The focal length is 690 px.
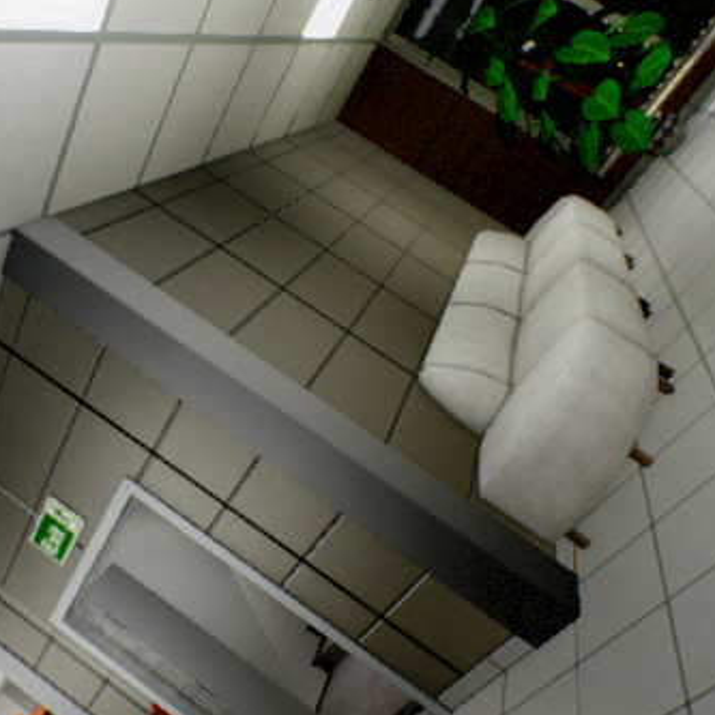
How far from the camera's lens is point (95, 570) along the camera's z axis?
4.24 m

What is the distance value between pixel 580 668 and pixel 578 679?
0.05 m

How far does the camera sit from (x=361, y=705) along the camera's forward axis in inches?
197

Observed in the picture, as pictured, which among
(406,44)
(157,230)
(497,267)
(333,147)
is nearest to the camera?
(157,230)

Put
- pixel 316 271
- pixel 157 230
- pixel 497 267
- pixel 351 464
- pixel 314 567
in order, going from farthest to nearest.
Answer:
pixel 497 267 > pixel 316 271 > pixel 157 230 > pixel 314 567 > pixel 351 464

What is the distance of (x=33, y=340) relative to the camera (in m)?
3.54

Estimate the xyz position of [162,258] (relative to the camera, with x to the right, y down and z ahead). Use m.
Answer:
(-1.15, -0.57, 3.87)

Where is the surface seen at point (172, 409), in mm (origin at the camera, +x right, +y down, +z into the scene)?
(-981, 272, 3488)

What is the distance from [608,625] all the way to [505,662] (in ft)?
2.24

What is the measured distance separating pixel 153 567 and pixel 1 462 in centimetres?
248

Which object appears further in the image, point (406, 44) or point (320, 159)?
point (406, 44)

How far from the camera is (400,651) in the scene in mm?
3732

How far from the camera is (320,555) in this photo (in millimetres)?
3617

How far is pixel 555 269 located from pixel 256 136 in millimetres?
2778

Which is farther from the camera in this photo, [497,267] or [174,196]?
[497,267]

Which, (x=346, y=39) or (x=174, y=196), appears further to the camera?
(x=346, y=39)

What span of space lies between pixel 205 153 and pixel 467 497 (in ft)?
10.7

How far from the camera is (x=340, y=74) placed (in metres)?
7.64

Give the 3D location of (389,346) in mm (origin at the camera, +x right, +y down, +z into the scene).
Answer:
(170, -64, 4565)

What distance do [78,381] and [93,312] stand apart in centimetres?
47

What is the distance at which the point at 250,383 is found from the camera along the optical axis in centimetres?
333

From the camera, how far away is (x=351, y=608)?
3705 millimetres

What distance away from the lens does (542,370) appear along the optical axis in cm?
395
